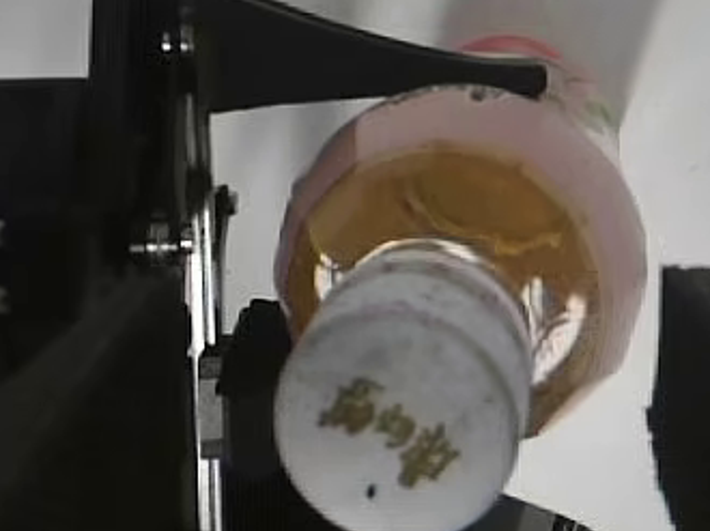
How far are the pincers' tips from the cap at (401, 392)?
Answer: The gap is 6 millimeters.
